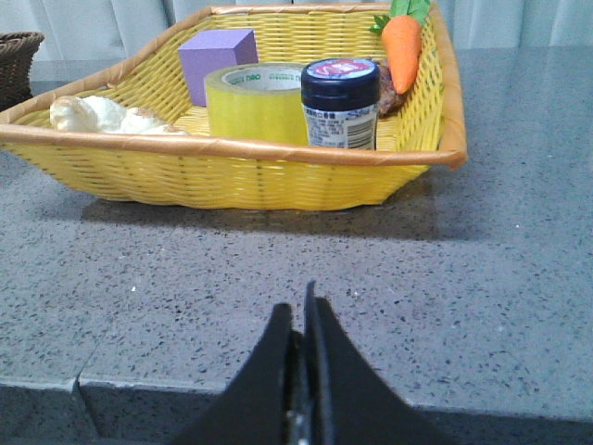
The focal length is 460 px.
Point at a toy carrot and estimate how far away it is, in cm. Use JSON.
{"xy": [403, 47], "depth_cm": 42.8}
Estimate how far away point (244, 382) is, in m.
0.078
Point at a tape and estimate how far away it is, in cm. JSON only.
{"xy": [255, 104], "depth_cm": 32.9}
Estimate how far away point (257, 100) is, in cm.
32.8
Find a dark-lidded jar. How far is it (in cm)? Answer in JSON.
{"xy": [340, 103], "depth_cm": 26.2}
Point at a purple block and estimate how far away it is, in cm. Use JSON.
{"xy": [218, 60], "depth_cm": 44.3}
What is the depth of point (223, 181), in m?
0.270
